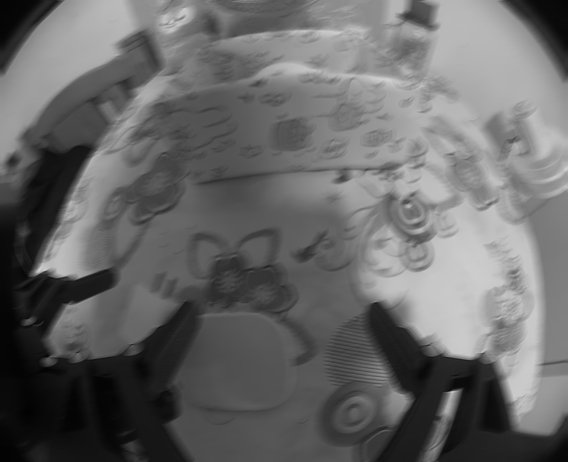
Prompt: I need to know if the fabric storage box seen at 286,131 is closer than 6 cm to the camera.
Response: no

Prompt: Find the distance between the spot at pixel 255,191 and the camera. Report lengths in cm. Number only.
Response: 19.0

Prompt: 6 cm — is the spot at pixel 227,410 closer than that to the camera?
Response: no

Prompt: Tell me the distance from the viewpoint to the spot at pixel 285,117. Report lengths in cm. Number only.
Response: 13.2

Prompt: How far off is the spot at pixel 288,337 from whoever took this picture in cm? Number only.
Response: 14.4

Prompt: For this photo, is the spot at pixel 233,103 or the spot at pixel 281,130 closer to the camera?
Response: spot at pixel 233,103

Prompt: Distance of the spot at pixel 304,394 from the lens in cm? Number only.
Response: 12.8

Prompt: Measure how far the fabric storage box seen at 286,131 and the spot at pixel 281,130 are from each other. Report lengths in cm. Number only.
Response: 0.5

